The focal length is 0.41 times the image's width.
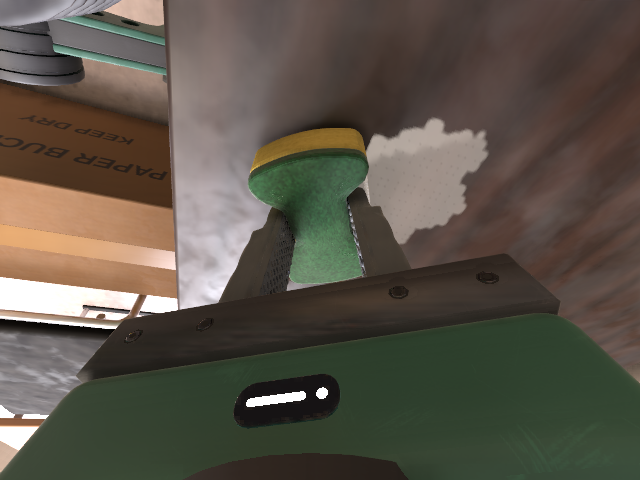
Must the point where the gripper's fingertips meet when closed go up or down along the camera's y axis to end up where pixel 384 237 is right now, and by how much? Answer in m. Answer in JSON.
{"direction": "down", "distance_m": 0.017}

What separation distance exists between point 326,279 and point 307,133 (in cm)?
9.8

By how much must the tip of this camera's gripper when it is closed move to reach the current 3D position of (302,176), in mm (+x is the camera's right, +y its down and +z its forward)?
(-9, -14, -44)

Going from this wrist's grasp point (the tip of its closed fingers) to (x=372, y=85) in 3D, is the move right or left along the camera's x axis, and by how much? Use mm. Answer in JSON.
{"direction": "right", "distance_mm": 27}

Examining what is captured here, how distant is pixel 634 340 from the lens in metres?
0.372

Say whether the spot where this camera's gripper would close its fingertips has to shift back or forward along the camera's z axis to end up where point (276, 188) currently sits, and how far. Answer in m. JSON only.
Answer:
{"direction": "back", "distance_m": 0.039}

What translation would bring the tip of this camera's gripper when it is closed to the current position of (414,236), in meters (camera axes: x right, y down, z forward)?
(0.074, 0.016, 0.034)

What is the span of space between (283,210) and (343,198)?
3.4 centimetres

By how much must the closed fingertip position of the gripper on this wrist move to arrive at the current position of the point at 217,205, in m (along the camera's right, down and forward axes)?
(-0.069, -0.005, 0.004)

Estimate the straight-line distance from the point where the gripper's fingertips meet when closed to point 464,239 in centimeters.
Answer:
12.4

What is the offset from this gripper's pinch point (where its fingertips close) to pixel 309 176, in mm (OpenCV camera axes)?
(-5, -14, -43)

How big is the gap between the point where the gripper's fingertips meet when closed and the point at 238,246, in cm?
7.4

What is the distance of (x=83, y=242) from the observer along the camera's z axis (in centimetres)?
45.0

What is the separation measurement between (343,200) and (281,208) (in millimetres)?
35

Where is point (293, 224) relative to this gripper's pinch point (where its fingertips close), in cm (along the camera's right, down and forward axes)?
(-1.6, 0.9, -2.1)

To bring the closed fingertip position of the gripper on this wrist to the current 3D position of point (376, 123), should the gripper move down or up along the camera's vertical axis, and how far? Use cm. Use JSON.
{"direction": "up", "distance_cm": 4.7}

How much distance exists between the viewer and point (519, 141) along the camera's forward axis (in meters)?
0.170

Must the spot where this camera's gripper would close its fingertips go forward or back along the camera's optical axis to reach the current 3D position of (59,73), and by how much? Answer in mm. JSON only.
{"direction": "forward", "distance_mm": 109}

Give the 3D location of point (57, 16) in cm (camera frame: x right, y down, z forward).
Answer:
(-15.4, -13.1, 16.5)

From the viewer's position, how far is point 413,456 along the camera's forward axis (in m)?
0.038
